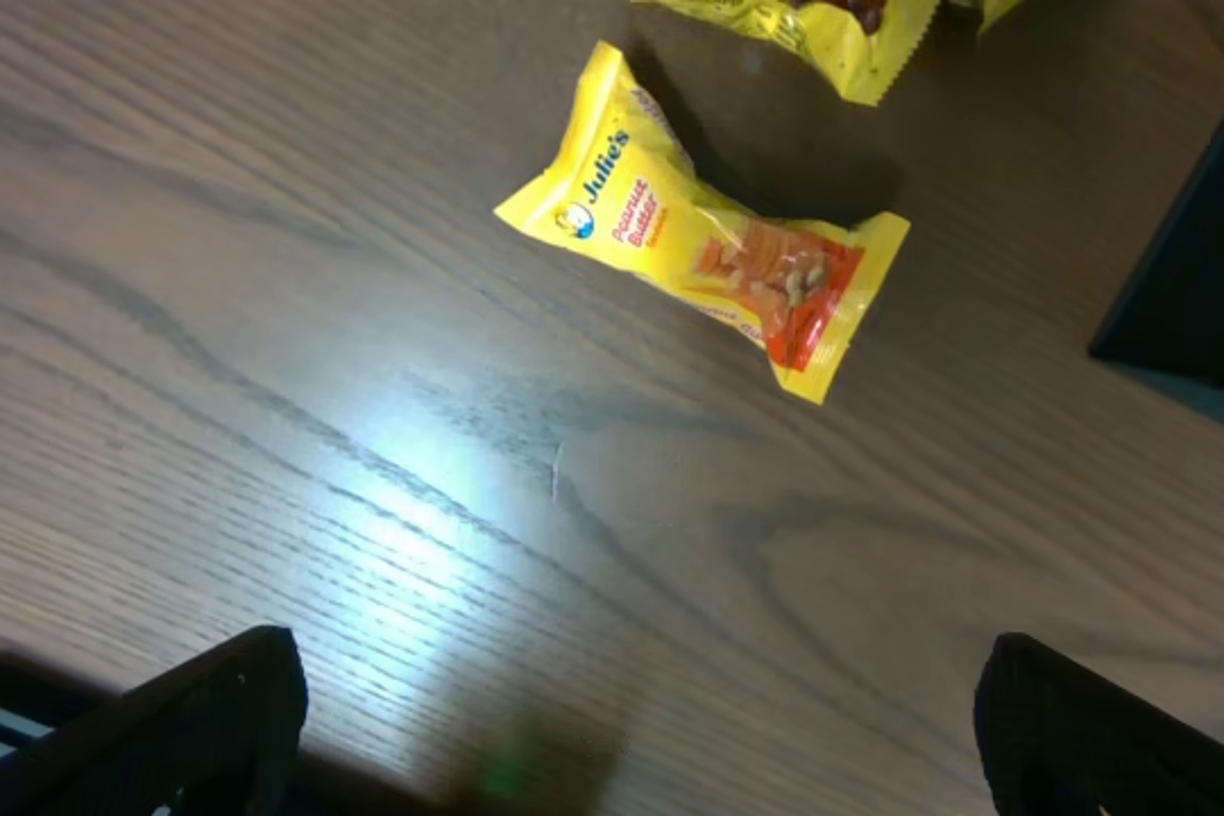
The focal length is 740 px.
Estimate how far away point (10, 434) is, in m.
0.26
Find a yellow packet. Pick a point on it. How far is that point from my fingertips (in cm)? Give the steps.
Where the fingertips would meet: pixel (627, 670), depth ≈ 9.5 cm
Yellow packet: pixel (783, 279), depth ≈ 22.3 cm
Forward = object depth - fingertip depth = 22.3 - 9.5 = 12.8 cm
Right of the fingertips ≈ 4.6 cm
Down from the fingertips ≈ -7.3 cm
Total distance = √(forward² + right² + down²) = √(12.8² + 4.6² + (-7.3)²) = 15.4 cm
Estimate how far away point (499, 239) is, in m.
0.26
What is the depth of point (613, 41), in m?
0.24
